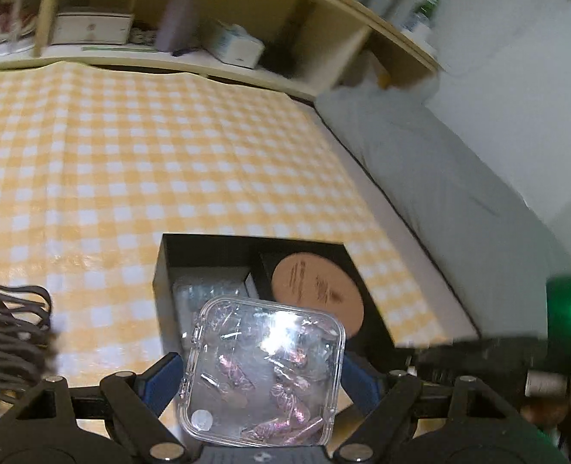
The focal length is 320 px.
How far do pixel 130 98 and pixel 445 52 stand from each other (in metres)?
0.943

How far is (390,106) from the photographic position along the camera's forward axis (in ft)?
2.401

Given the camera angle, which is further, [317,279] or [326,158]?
[326,158]

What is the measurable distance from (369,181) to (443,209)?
0.552ft

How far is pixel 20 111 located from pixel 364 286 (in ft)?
1.688

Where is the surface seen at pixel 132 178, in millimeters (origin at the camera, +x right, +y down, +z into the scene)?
(-182, -70, 356)

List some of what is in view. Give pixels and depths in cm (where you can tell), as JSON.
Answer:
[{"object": "clear square plastic case", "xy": [262, 382]}, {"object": "open black box", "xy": [165, 270], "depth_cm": 23.0}]

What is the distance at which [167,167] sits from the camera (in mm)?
396

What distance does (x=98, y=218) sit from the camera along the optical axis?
11.71 inches

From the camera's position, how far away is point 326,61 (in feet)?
2.562

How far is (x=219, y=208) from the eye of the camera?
0.391 metres

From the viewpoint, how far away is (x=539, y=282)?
0.486 metres

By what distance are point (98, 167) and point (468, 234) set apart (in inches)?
24.17

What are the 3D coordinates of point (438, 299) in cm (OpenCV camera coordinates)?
(27.0, 10.8, 50.8)

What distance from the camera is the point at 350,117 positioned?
693 mm

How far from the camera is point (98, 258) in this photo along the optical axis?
270mm

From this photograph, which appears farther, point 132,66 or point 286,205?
point 132,66

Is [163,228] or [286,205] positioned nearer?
[163,228]
